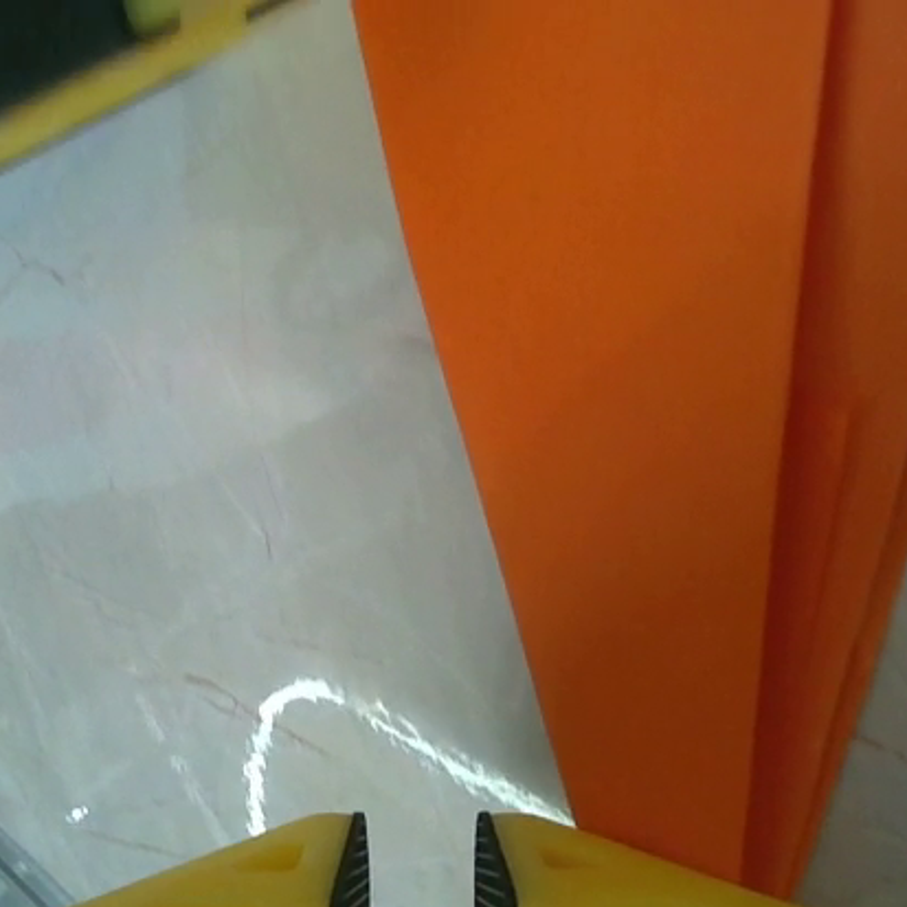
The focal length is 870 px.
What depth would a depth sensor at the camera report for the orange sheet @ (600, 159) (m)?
From the viewpoint of this photo, the orange sheet @ (600, 159) is 0.06 m away.
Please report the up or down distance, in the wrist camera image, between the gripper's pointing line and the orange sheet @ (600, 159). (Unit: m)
Seen from the wrist camera, the orange sheet @ (600, 159) sits off the gripper axis vertically, at 0.07 m up.
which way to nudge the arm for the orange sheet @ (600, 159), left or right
The orange sheet @ (600, 159) lies to the gripper's right.
